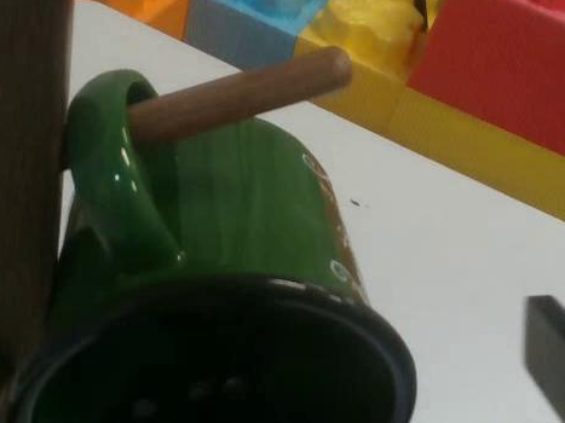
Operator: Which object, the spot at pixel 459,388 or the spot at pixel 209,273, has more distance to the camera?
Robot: The spot at pixel 459,388
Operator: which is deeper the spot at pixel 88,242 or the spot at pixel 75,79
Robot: The spot at pixel 75,79
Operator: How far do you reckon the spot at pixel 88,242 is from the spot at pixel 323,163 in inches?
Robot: Approximately 17.7 in
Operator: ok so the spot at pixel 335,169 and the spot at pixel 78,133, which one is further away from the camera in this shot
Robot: The spot at pixel 335,169
